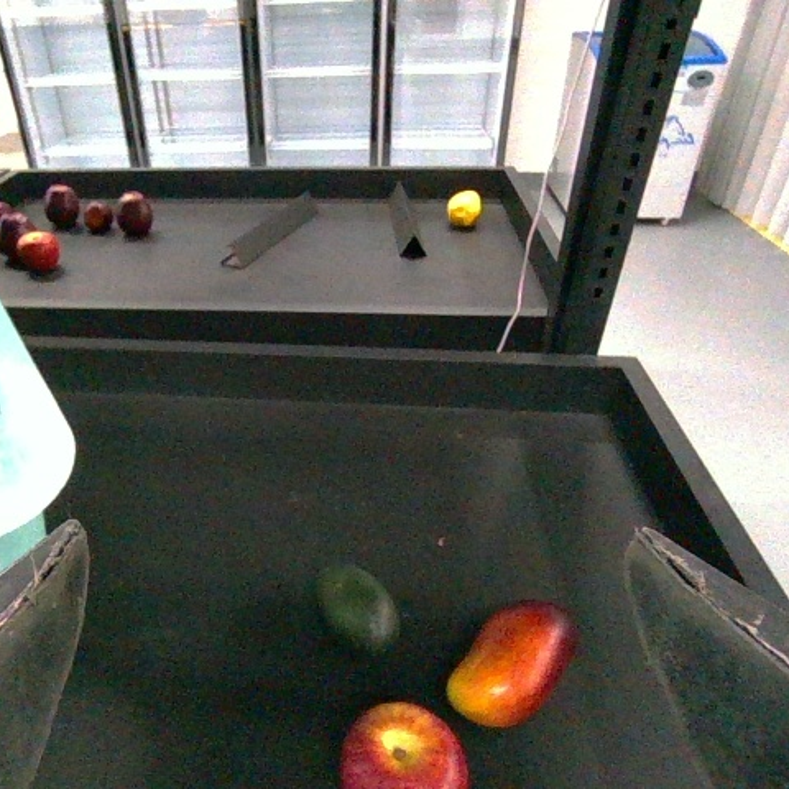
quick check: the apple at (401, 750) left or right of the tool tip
right
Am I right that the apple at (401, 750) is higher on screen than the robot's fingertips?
no
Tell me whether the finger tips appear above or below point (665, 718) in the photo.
above
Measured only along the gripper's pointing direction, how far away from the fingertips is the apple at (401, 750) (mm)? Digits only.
168
